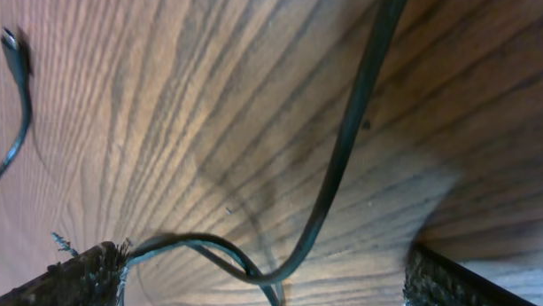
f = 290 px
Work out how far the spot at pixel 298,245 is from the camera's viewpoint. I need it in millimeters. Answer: Its depth is about 121 millimeters.
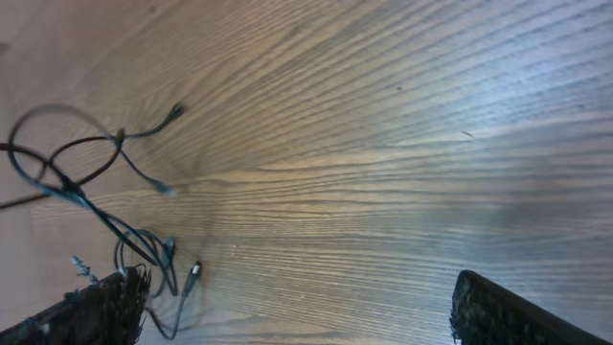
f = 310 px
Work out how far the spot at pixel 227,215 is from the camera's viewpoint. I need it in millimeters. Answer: Its depth is about 356 millimeters.
